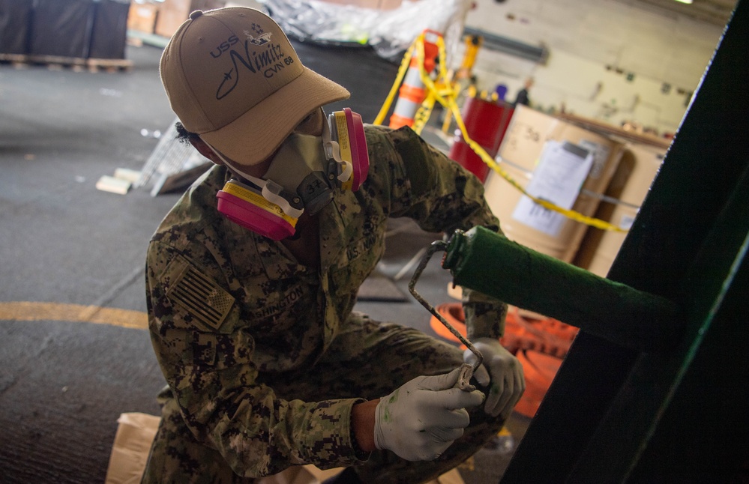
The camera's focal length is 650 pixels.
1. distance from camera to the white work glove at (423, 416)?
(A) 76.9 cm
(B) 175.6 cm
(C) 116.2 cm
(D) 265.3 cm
(A)
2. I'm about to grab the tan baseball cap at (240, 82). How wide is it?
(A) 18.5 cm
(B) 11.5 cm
(A)
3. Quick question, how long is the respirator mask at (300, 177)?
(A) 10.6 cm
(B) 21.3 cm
(B)
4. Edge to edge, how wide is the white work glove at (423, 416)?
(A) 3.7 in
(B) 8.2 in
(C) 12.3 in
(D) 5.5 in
(A)
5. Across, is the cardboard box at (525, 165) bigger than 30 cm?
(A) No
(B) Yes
(B)
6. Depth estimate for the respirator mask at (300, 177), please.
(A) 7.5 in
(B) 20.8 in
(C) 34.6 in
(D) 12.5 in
(C)
